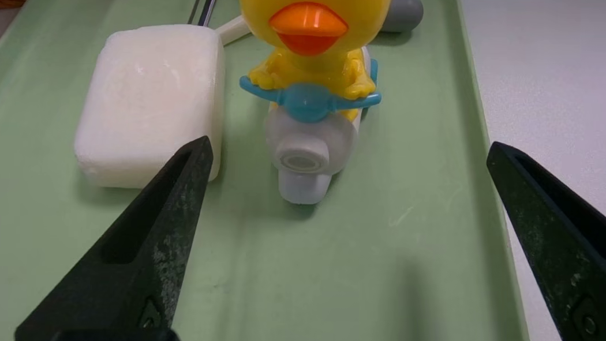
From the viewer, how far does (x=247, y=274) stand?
162 mm

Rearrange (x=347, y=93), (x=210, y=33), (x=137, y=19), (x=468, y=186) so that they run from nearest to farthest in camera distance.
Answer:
1. (x=347, y=93)
2. (x=468, y=186)
3. (x=210, y=33)
4. (x=137, y=19)

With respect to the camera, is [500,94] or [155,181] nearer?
[155,181]

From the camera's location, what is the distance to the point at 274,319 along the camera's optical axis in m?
0.153

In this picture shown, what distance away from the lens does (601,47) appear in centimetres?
22.2

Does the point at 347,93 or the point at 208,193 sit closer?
the point at 347,93

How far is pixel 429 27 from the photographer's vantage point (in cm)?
23.1

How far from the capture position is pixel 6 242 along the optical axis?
172 millimetres

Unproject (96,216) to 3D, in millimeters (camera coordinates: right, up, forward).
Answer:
(-95, -21, 177)

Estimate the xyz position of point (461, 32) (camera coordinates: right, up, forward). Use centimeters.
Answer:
(9.6, 8.4, 21.9)

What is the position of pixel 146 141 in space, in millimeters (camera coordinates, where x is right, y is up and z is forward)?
(-67, 13, 163)

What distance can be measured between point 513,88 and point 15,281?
26.6 centimetres

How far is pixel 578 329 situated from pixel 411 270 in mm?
83

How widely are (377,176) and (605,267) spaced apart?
4.53 inches

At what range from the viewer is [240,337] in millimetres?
150

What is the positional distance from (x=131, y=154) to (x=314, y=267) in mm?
92

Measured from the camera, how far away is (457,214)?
0.171 metres

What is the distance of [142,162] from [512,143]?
182 millimetres

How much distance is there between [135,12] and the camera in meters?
0.245

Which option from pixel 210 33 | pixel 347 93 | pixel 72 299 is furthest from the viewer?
pixel 210 33

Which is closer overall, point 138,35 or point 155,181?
point 155,181

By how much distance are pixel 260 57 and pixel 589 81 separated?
196 millimetres

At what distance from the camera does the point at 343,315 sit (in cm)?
15.2
